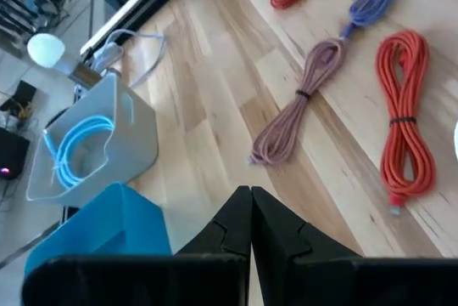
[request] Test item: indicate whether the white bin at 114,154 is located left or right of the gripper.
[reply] Left
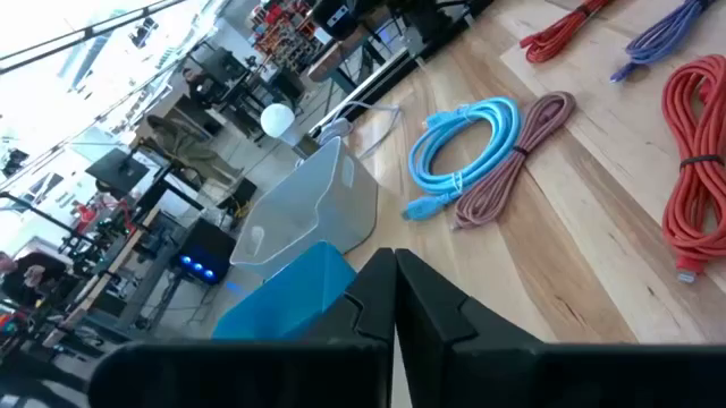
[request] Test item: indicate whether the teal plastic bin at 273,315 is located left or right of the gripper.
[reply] Left
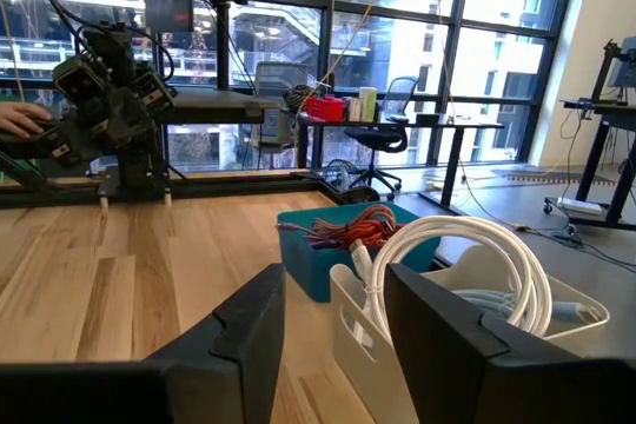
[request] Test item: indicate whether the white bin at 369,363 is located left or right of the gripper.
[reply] Right
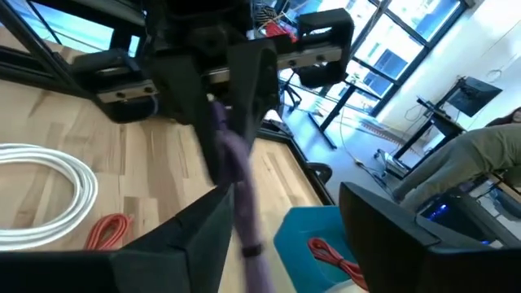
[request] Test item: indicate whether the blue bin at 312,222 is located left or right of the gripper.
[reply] Right
